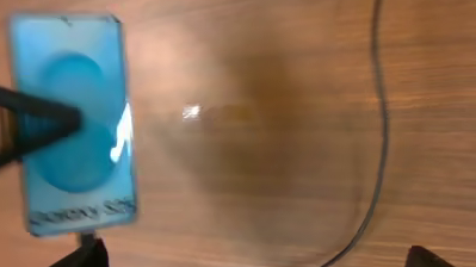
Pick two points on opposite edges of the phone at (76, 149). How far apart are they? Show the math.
True size ≈ 14.5 cm
Edge pixels: (65, 14), (84, 232)
Size in the image = √((84 − 65)² + (232 − 14)²) = 219 px
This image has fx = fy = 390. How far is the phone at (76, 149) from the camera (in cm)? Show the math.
Distance from the camera = focal length × true size ÷ size in the image = 390 × 14.5 ÷ 219 = 25.8 cm
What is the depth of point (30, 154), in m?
0.242
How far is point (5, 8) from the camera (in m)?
0.512
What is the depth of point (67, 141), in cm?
25.6
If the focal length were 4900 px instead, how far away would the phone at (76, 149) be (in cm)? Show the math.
Distance from the camera = focal length × true size ÷ size in the image = 4900 × 14.5 ÷ 219 = 324.4 cm
